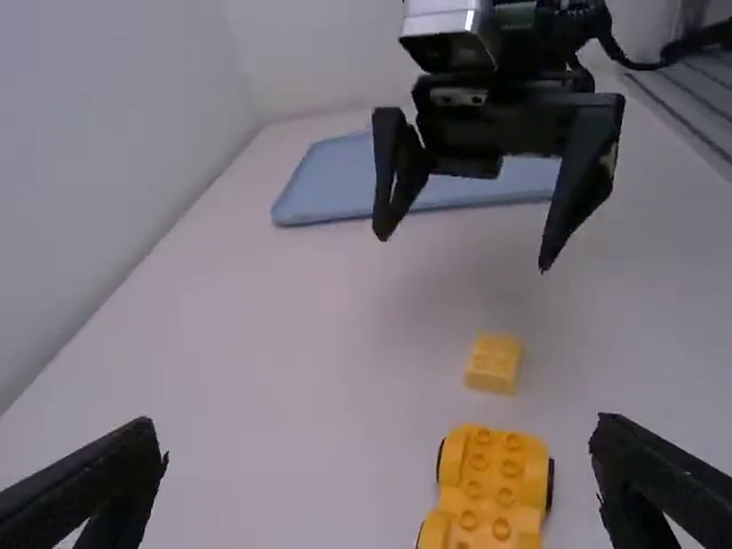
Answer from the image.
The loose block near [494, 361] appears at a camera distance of 30.9 cm.
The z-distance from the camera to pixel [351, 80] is 88.0 cm.
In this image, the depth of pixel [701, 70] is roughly 65.0 cm.
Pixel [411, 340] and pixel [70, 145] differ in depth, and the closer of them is pixel [411, 340].
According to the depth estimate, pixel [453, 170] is 30.5 cm from the camera.
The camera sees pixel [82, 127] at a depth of 51.7 cm.
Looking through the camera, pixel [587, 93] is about 22.6 cm away.
